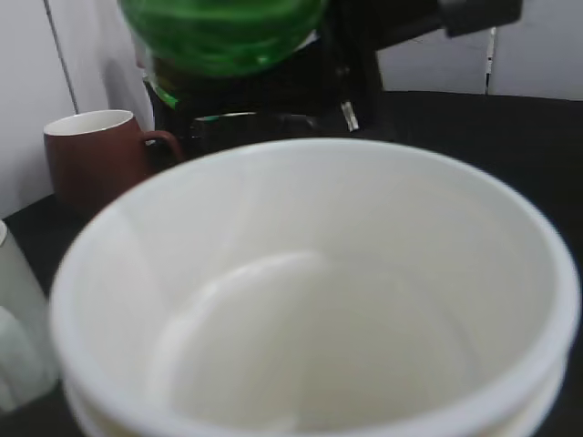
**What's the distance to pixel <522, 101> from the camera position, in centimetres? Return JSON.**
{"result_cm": 59}

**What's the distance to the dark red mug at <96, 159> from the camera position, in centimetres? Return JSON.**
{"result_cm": 38}

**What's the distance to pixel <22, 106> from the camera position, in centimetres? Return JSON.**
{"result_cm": 42}

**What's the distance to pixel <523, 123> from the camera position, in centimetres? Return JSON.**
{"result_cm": 52}

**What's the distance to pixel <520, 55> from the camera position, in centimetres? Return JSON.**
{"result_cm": 60}

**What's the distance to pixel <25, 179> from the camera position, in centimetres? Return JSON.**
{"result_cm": 43}

